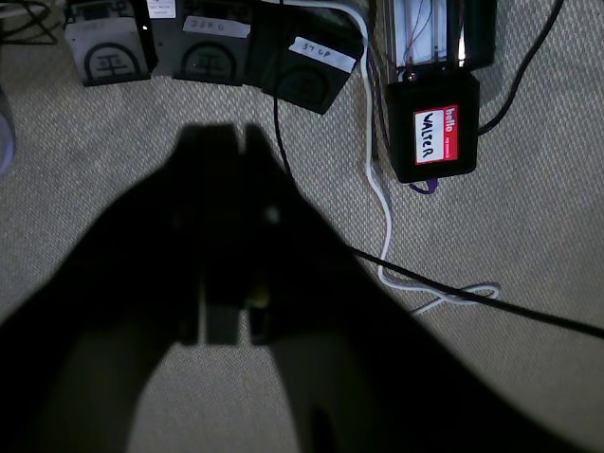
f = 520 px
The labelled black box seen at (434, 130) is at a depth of 69.2 cm.
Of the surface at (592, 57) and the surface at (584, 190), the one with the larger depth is the surface at (584, 190).
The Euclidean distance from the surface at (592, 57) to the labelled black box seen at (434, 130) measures 26.2 cm.
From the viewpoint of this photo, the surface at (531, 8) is 71.3 cm away.
